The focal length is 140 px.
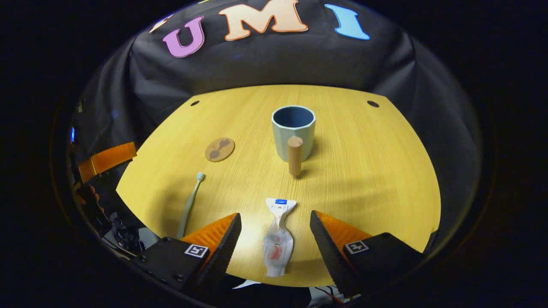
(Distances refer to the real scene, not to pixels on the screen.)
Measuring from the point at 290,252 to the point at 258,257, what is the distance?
0.160 feet

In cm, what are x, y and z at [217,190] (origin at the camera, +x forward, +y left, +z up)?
(22.6, 10.2, -6.7)

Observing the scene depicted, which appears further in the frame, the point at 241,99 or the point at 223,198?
the point at 241,99

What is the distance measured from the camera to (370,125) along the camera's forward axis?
0.972 feet

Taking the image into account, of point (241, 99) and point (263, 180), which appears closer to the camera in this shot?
point (263, 180)

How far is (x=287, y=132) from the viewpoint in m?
0.192

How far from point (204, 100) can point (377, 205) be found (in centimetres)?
74.0

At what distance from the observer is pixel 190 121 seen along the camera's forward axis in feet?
1.356

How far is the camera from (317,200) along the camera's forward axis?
0.637ft

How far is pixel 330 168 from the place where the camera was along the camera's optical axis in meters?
0.228

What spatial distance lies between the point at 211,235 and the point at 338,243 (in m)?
0.100

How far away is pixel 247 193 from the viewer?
0.218 m

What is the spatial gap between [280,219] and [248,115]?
320 mm

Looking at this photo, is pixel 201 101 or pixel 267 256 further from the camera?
pixel 201 101

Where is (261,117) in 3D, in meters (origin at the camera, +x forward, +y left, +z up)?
(0.356, 0.035, 0.124)

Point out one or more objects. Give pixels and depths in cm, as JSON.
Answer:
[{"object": "desktop", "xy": [376, 171], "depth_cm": 21.0}, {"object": "cup", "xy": [294, 132], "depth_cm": 18.9}, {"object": "squeezed toothpaste tube", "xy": [277, 239], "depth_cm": 15.0}, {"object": "toothbrush", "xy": [189, 205], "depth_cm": 20.3}]

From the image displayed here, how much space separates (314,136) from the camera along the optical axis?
0.930ft

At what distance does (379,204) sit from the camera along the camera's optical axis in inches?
6.64
